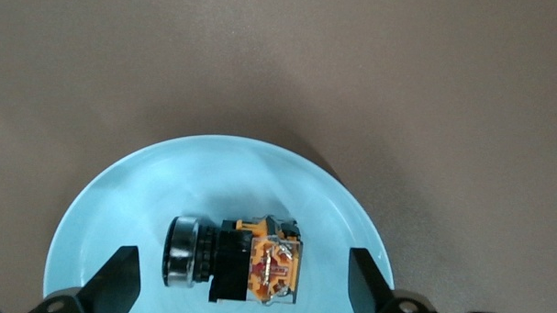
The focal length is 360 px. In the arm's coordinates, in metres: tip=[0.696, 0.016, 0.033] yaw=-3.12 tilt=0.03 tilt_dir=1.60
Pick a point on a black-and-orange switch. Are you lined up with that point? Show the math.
Black-and-orange switch: at (246, 264)
Where the gripper would land: (245, 258)
Offset right in the image: about 0.000 m
Offset up in the image: about -0.003 m
Image right, in the arm's axes = (cos(yaw), sin(yaw)) = (cos(-3.12), sin(-3.12)) = (-1.000, -0.022)
Image up, in the arm's axes = (-sin(yaw), cos(yaw)) = (0.022, -1.000)
Move = offset right * image right + offset up * image up = 0.000 * (-1.000, -0.022) + (-0.003) * (0.022, -1.000) = (0.000, 0.003) m
Goal = tip + move = (0.696, 0.016) + (0.000, 0.003) = (0.696, 0.019) m
Length of the move = sqrt(0.000^2 + 0.003^2) = 0.003 m
Lined up (within 0.02 m)? 0.003 < 0.02, so yes
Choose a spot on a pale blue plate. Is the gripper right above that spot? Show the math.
Pale blue plate: at (154, 184)
Where the gripper would land: (245, 258)
Offset right in the image: about -0.049 m
Offset up in the image: about 0.032 m
Image right, in the arm's axes = (cos(yaw), sin(yaw)) = (cos(-3.12), sin(-3.12)) = (-1.000, -0.022)
Image up, in the arm's axes = (-sin(yaw), cos(yaw)) = (0.022, -1.000)
Move = offset right * image right + offset up * image up = -0.049 * (-1.000, -0.022) + 0.032 * (0.022, -1.000) = (0.050, -0.031) m
Goal = tip + move = (0.696, 0.016) + (0.050, -0.031) = (0.746, -0.015) m
Length of the move = sqrt(0.050^2 + (-0.031)^2) = 0.059 m
Lined up (within 0.02 m)? 0.059 >= 0.02, so no
